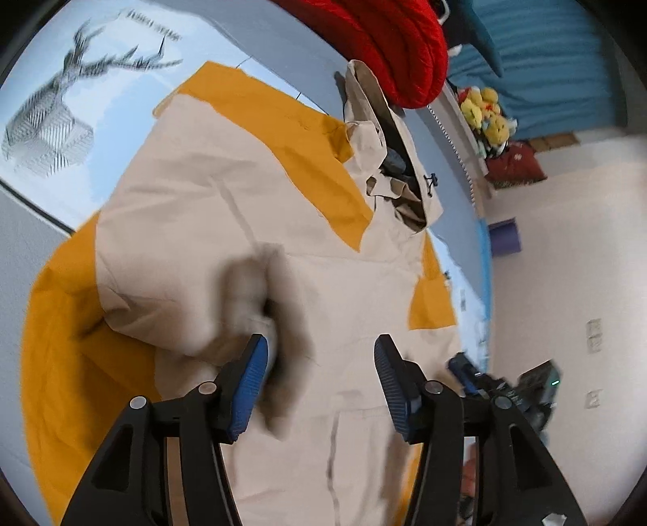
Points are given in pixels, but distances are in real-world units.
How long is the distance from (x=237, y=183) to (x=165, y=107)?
0.340ft

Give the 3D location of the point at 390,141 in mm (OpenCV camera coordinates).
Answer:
(117, -229, 375)

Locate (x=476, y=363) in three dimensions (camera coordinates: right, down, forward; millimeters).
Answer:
(570, 330, 750)

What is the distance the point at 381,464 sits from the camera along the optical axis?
0.893 ft

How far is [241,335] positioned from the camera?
0.582 feet

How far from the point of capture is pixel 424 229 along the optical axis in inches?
15.52

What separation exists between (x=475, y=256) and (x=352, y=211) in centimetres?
87.2

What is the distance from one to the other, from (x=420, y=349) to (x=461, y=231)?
22.70 inches

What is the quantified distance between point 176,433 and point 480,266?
1.181 metres

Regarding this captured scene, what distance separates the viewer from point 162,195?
138 millimetres

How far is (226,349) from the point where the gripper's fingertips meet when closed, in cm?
8.2

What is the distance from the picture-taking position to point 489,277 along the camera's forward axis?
94.7 cm

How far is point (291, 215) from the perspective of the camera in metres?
0.227

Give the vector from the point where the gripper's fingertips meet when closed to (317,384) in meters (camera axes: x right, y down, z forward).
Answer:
(-0.005, 0.071, 0.092)

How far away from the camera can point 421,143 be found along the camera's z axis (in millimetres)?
644

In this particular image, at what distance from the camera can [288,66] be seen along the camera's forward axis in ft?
0.923

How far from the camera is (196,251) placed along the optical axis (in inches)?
6.33

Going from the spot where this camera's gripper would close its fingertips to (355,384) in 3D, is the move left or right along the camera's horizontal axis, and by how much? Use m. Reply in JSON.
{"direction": "right", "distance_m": 0.038}

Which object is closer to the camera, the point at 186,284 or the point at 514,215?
the point at 186,284

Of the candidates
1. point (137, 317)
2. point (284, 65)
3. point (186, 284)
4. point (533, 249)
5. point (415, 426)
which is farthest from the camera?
point (533, 249)

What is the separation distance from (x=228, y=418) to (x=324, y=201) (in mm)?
229

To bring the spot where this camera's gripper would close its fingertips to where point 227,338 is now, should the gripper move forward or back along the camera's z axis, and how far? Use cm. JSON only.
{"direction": "forward", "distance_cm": 4.0}

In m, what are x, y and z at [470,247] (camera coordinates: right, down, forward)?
(0.594, -0.108, 0.866)

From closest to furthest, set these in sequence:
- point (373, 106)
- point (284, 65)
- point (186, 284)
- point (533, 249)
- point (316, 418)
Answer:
point (186, 284) → point (316, 418) → point (284, 65) → point (373, 106) → point (533, 249)

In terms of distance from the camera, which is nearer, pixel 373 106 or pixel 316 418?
pixel 316 418

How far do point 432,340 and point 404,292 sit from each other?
0.450 ft

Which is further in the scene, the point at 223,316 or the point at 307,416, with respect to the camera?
the point at 307,416
